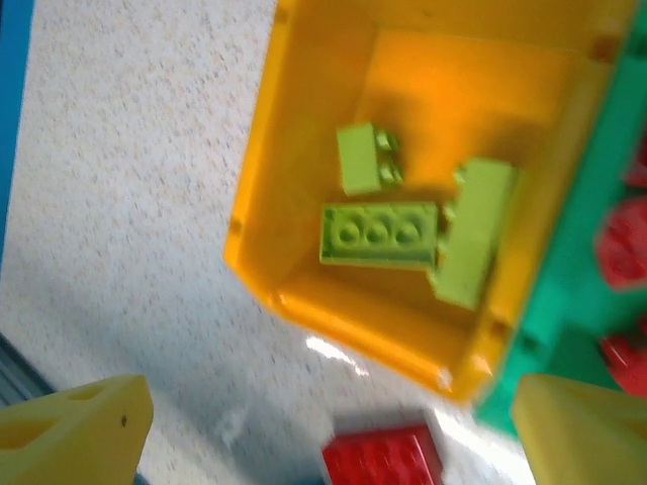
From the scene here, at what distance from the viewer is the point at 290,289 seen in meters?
0.212

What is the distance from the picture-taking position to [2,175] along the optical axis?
16.63 inches

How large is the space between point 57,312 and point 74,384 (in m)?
0.073

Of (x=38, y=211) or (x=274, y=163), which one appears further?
(x=38, y=211)

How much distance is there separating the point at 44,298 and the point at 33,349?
2.58 inches

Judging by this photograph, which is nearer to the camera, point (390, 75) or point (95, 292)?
point (390, 75)

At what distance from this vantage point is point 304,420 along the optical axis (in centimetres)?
26.4

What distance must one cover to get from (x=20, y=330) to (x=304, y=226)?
0.401 metres

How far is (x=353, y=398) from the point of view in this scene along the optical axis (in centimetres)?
24.6

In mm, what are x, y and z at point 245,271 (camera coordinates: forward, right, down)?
(184, -37, 11)

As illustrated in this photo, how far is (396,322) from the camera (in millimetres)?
200

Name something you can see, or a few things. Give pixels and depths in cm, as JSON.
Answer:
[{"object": "green bin", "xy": [581, 263], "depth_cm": 11.5}, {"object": "red brick", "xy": [384, 457], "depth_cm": 21.8}]

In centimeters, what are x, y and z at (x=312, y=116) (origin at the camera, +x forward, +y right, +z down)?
(19.0, -0.6, -6.2)

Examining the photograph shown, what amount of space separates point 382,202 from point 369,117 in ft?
0.158

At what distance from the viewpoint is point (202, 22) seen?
273 millimetres

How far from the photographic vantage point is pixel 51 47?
358 mm

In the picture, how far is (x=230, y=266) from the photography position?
0.593ft

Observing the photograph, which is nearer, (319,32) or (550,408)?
(550,408)
